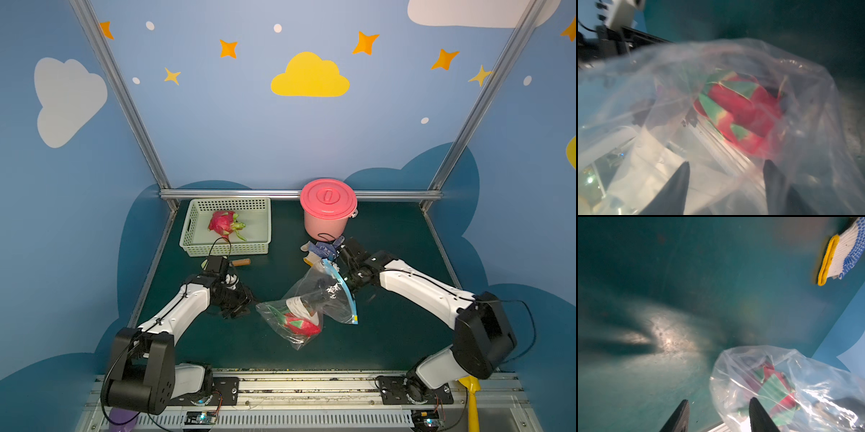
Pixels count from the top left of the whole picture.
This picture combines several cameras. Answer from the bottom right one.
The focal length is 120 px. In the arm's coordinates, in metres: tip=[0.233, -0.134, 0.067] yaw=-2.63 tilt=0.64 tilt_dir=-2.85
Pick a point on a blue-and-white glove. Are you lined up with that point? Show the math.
Blue-and-white glove: at (842, 250)
Where the gripper would land if lowered straight down: (689, 355)
Gap right in the picture: about 0.273 m
Gap up in the picture: about 0.084 m
Picture right, in the arm's axes = (cos(yaw), sin(yaw)) = (cos(-2.63), sin(-2.63)) = (-0.872, -0.490)
Picture up, in the arm's axes = (-sin(yaw), cos(yaw)) = (0.490, -0.872)
Move = gap right * picture right + gap up * picture up = 0.273 * (-0.872, -0.490) + 0.084 * (0.490, -0.872) = (-0.197, -0.207) m
Target = tip + move = (0.233, -0.134) + (-0.197, -0.207) = (0.036, -0.341) m
Length of the move = sqrt((-0.197)^2 + (-0.207)^2) = 0.286 m
Lined up (within 0.02 m)? 0.286 >= 0.02, so no
